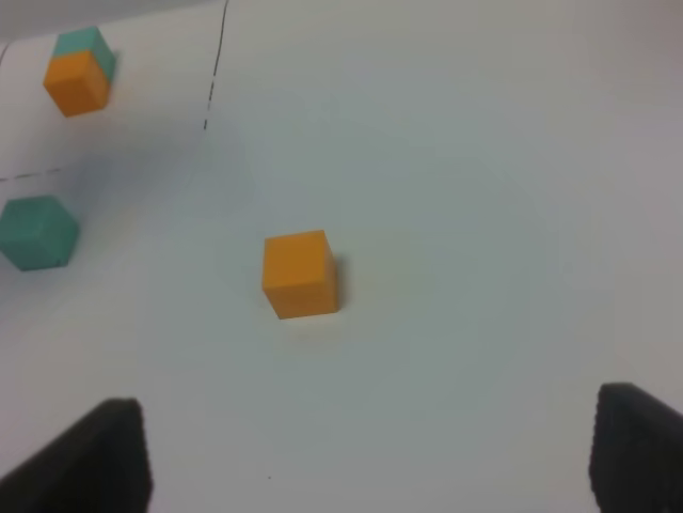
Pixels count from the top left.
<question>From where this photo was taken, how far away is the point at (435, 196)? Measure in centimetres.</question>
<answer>Approximately 47.4cm</answer>
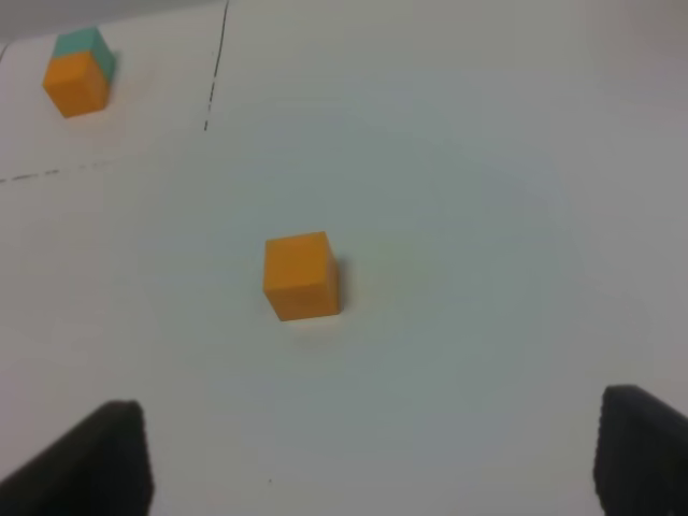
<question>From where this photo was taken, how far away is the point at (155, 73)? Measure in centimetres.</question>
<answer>Approximately 63.2cm</answer>
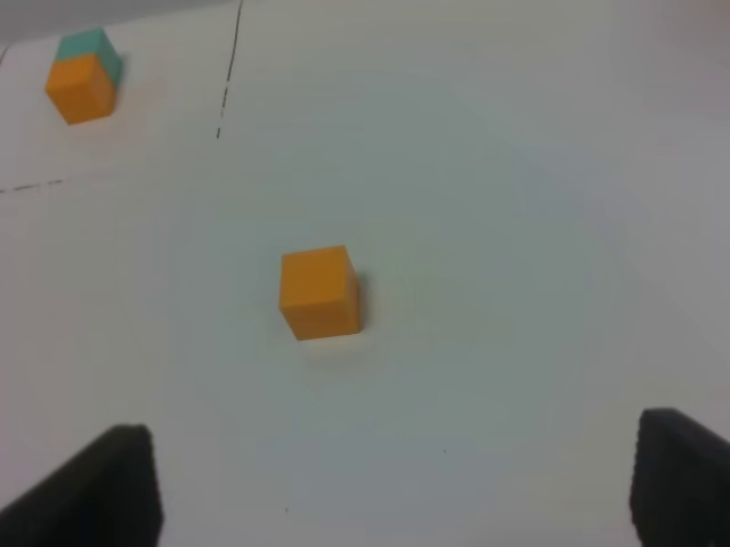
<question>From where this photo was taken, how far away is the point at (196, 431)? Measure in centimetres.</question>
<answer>Approximately 40.8cm</answer>
